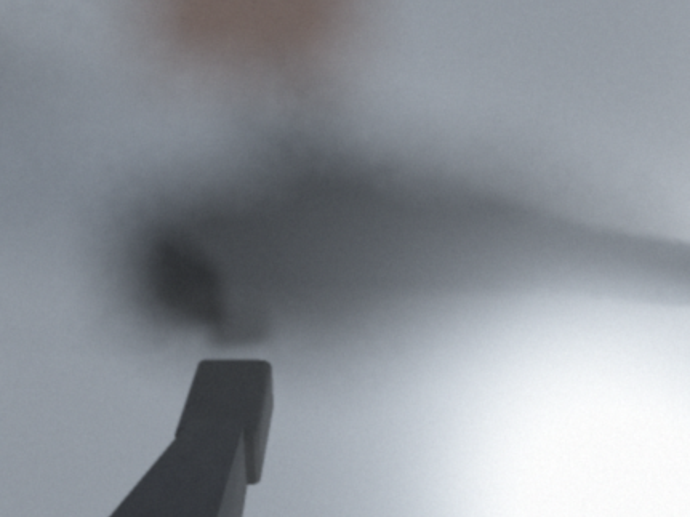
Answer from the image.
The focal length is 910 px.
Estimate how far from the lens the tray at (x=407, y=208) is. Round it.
roughly 12 cm
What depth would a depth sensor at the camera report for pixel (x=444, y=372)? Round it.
roughly 13 cm
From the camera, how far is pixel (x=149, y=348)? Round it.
roughly 12 cm
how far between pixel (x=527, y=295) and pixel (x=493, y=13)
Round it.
roughly 4 cm
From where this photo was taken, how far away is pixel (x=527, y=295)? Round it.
roughly 13 cm
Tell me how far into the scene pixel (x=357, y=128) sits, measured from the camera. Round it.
roughly 12 cm
